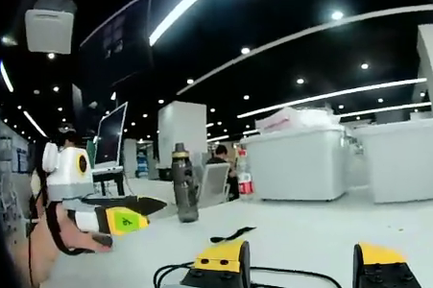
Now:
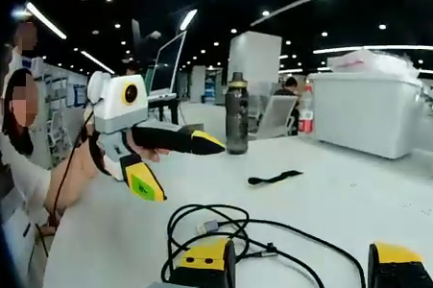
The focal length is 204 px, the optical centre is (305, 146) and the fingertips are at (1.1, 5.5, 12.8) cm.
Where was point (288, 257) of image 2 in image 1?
out of view
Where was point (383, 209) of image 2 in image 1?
[338, 238]
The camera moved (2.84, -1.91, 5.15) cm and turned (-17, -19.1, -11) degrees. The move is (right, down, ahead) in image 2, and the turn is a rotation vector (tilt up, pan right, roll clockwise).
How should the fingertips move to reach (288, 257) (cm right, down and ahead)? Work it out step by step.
In image 1: out of view, so can't triangulate
Estimated depth: about 19.9 cm
Right of the camera: about -1.8 cm
Down from the camera: about 12.3 cm
Offset = (right, down, depth) - fingertips = (-1.8, 12.3, 19.9) - (1.1, 5.5, 12.8) = (-2.9, 6.8, 7.1) cm
Is that point where the fingertips would close? no
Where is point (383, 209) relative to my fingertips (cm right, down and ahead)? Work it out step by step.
In image 1: (338, 238)
Lens distortion: too large to triangulate
Estimated depth: about 32.8 cm
Right of the camera: about 13.8 cm
Down from the camera: about 11.2 cm
Offset = (right, down, depth) - fingertips = (13.8, 11.2, 32.8) - (1.1, 5.5, 12.8) = (12.7, 5.7, 20.0) cm
Is that point where the fingertips would close? no
